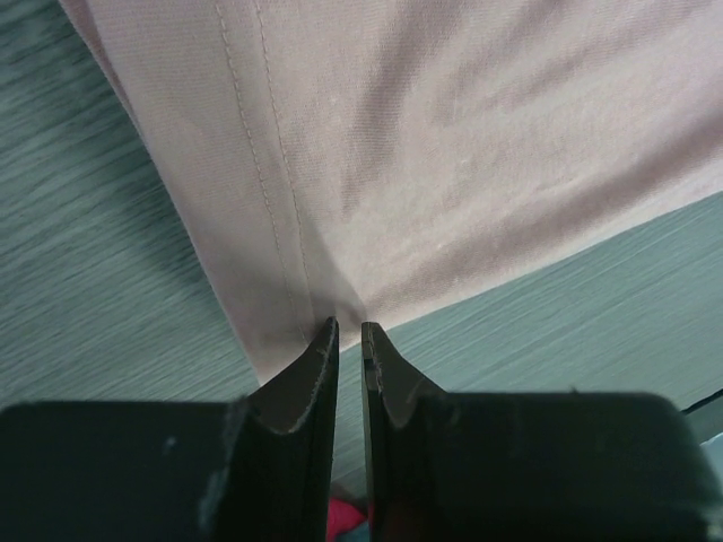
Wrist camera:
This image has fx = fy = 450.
1. If you measured straight from pixel (494, 37) to pixel (449, 344) with a ruler, what would you get in mm?
around 126 mm
2. camera to pixel (306, 234) distance pls
Measure in mm.
around 119 mm
3. Work out whether pixel (584, 259) or pixel (494, 37) is the more distant one.
pixel (584, 259)
4. Is pixel (198, 19) nearer the camera than pixel (449, 344), or is it the reverse?
pixel (198, 19)
5. More than 200 mm between the camera and pixel (210, 87)?
nope
6. Tell me the distance from the viewpoint to pixel (306, 113). Measure in mm.
around 98 mm
